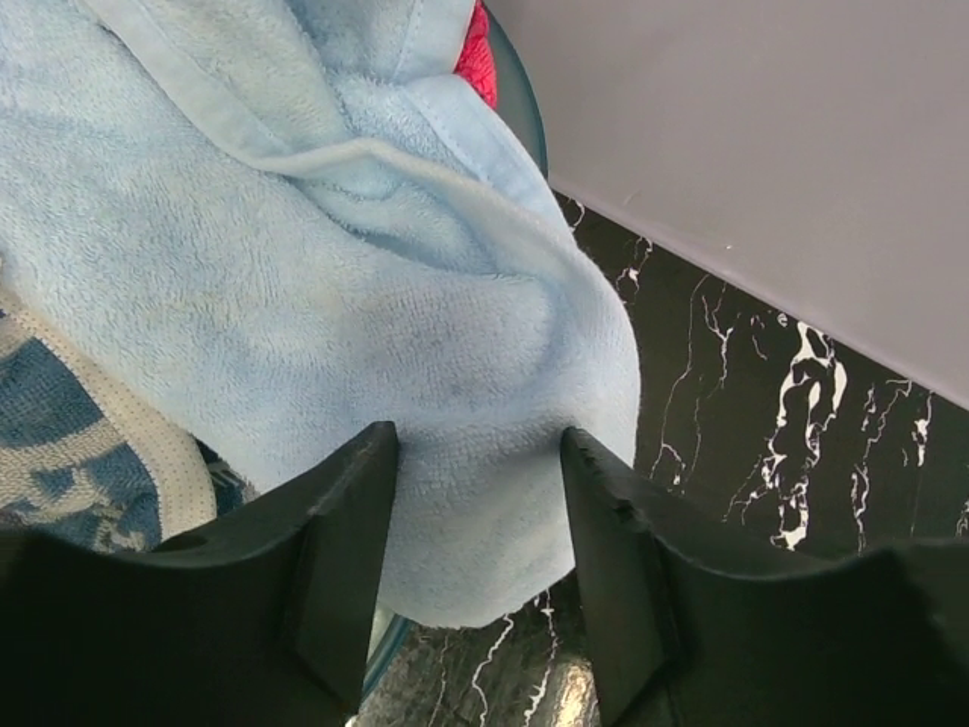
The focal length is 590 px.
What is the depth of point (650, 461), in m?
0.267
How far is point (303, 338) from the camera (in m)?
0.162
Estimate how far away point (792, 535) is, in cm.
28.6
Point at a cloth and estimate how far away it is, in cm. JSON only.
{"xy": [476, 64], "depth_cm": 16.6}
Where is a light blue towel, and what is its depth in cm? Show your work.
Location: (264, 208)
Edges: (40, 312), (624, 312)
Apparent size = 624 − 40 = 584 px
Actual size ≈ 15.5 cm
Depth = focal length × actual size ÷ apparent size = 590 × 15.5 ÷ 584 = 15.7 cm
